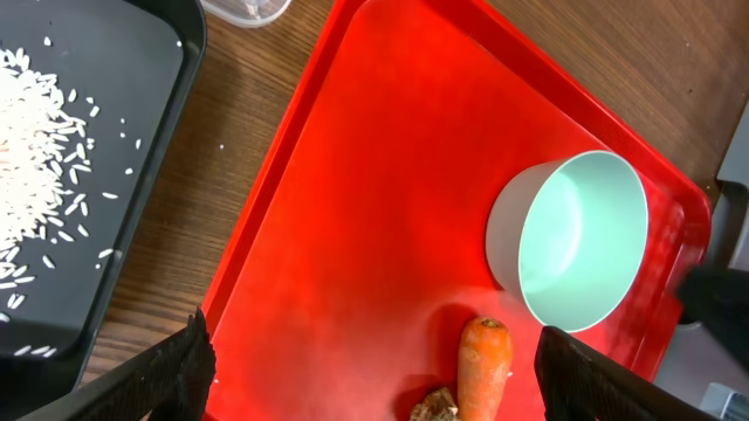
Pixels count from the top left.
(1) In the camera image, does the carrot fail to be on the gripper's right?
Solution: no
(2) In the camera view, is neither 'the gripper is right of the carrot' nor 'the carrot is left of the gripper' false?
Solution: no
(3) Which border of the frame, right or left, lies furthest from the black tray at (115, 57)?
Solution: right
